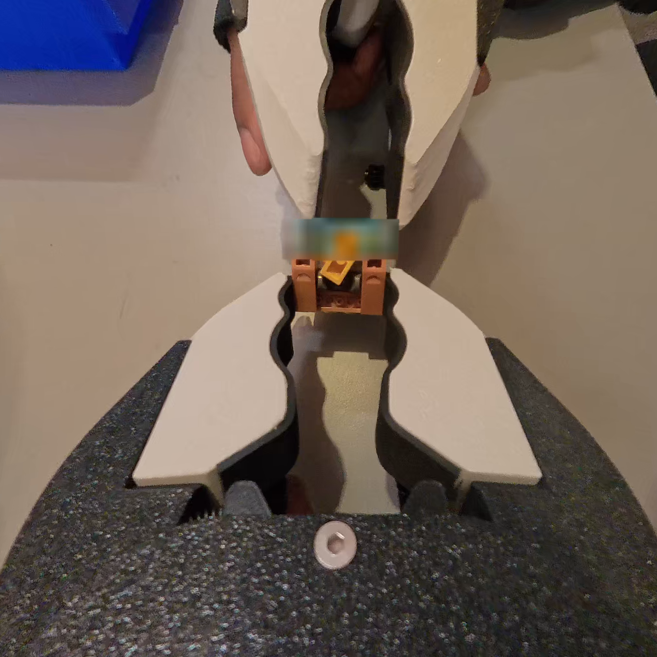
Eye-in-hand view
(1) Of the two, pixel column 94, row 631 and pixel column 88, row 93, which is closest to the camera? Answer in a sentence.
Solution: Pixel column 94, row 631 is closer.
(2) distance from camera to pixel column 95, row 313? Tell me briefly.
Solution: Looks like 18.0 centimetres.
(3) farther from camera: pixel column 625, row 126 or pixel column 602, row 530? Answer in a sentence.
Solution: Pixel column 625, row 126 sits farther back.
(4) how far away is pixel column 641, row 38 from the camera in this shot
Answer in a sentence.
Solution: It's about 42.3 centimetres away.
